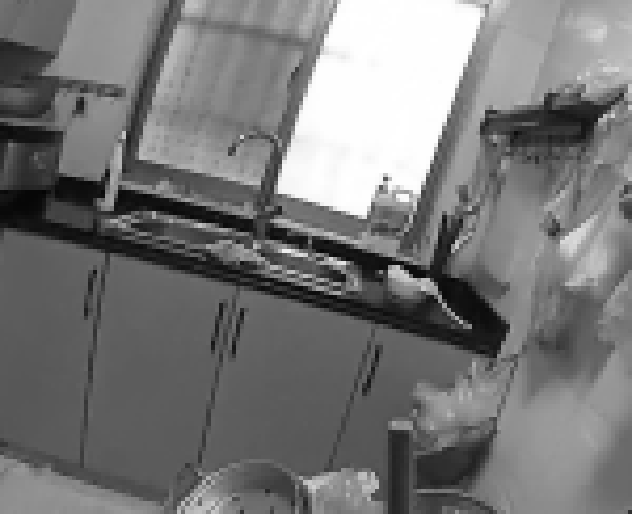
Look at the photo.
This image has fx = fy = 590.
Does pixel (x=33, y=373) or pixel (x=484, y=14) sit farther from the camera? pixel (x=484, y=14)
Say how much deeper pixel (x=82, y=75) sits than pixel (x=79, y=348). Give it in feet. approx. 1.3 feet
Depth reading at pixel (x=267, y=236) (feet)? approx. 6.3 feet
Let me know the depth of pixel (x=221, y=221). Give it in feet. approx. 6.3 feet
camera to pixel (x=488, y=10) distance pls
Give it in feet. approx. 6.3 feet
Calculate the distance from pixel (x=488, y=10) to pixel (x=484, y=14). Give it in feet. approx. 0.1 feet
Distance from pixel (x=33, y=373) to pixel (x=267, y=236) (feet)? approx. 2.8 feet
